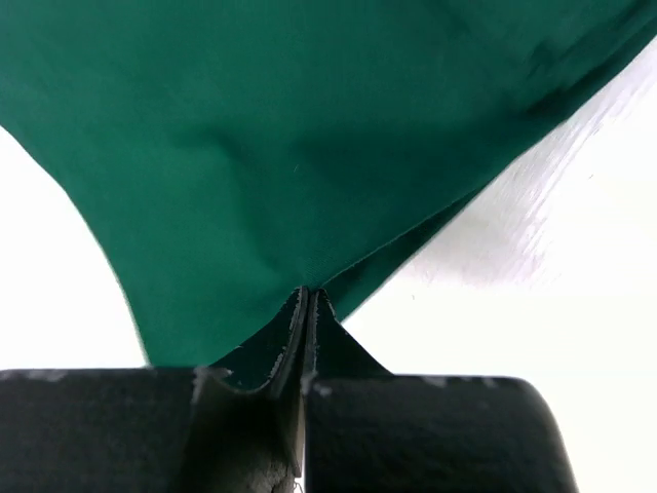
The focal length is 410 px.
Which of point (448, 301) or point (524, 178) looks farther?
point (448, 301)

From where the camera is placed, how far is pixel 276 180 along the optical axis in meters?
0.203

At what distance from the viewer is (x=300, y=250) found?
0.684 feet

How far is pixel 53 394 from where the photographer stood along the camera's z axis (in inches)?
1.26

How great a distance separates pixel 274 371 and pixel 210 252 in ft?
0.570

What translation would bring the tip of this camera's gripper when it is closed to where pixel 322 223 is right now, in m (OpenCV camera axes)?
(0.003, -0.031, 0.049)

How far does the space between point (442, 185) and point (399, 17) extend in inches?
2.73

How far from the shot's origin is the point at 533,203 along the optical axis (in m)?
0.173

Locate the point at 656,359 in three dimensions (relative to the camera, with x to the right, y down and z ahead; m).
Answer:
(0.144, 0.047, 0.174)

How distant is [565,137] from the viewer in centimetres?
16.1

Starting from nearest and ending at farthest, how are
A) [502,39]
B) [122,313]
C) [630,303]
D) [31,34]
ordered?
[502,39] < [630,303] < [31,34] < [122,313]

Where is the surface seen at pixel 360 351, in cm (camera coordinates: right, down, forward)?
(0.7, 2.2, 8.7)

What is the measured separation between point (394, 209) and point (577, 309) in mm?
93

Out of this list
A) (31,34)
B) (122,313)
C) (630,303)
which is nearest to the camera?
(630,303)

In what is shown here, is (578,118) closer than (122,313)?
Yes

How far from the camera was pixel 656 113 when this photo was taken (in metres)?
0.148

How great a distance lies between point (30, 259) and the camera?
32.5cm

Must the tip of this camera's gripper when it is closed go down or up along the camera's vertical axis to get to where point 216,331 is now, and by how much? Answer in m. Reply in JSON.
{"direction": "down", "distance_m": 0.035}

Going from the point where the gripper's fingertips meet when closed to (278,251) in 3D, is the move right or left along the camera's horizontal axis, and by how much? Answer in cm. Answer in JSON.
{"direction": "left", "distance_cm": 2.0}

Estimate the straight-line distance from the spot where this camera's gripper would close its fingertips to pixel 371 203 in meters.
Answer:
0.061

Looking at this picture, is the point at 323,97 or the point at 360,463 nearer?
the point at 360,463

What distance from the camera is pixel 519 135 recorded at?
0.161 m

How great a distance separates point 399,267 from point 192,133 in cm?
13.1

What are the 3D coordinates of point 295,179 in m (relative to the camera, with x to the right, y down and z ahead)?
(-0.015, -0.035, 0.198)

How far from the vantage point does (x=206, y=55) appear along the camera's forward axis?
7.72 inches

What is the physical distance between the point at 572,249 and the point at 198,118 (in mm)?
190
